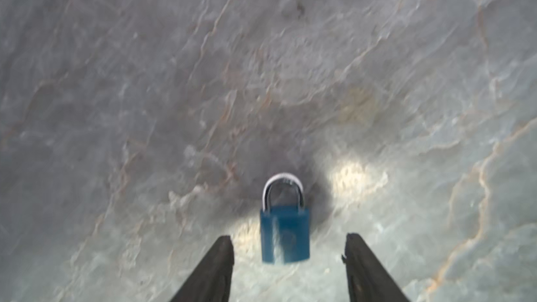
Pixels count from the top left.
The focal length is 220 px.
how much left or right till im lined up with the silver shackle
2 mm to the right, more or less.
from the fingertips, is the large blue padlock under 30 mm away
(yes/no)
yes
how far do I still have to push forward to be even with the silver shackle
Still 28 mm.
